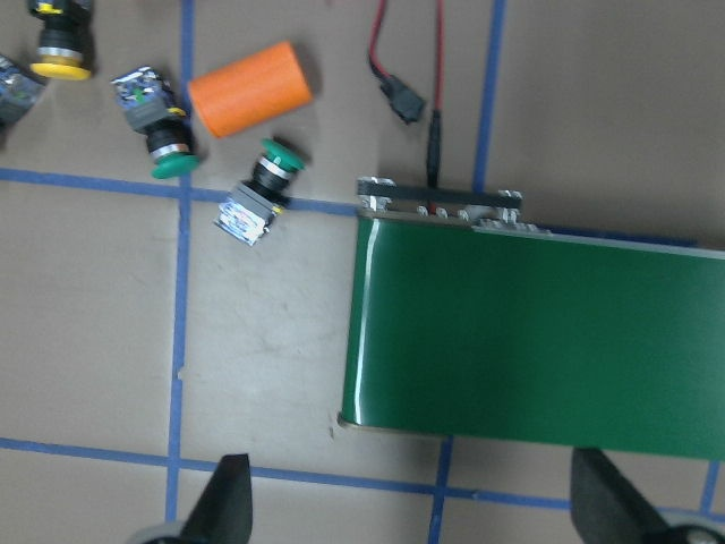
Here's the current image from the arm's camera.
- What forward advance puts the fingertips level with the orange cylinder? (in cm)
- 23.6 cm
- In the wrist cam view, is the orange cylinder up or down from where the gripper points, and by how much? (in cm)
- up: 16.7 cm
- Work out how far left or right the orange cylinder is from the claw. (in cm)
- left: 8.7 cm
